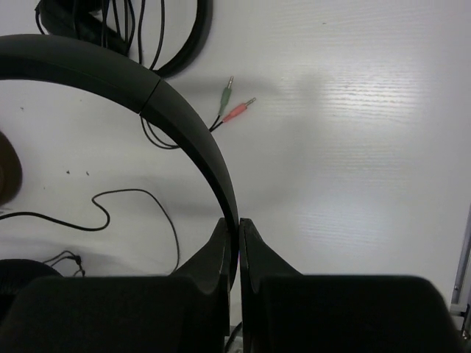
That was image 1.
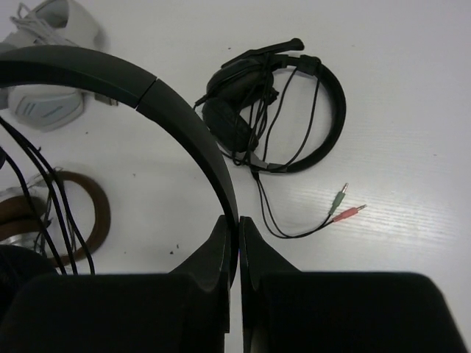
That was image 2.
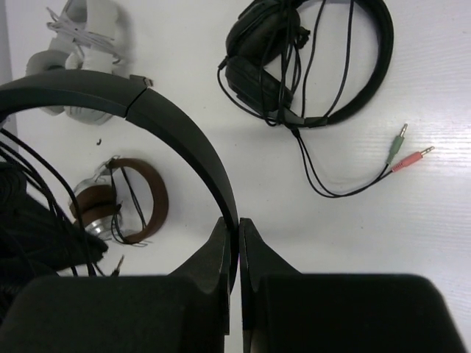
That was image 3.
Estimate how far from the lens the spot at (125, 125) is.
526 millimeters
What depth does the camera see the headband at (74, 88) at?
88 millimeters
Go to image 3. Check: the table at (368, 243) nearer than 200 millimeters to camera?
no
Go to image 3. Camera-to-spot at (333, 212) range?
365 millimeters
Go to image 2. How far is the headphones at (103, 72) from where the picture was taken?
94 millimeters
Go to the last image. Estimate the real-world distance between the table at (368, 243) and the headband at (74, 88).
348 millimeters
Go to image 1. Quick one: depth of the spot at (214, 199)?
392 millimeters
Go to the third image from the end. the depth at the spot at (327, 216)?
363 millimeters
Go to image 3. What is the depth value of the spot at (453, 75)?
295 millimeters
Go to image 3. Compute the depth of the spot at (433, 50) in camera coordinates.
300 millimeters
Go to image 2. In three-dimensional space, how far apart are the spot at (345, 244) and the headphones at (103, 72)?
358 millimeters
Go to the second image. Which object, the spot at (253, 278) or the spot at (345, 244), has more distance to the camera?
the spot at (345, 244)
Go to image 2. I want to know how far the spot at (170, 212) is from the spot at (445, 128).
394 millimeters
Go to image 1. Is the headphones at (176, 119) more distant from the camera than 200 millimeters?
no
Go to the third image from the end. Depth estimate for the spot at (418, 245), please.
348 millimeters
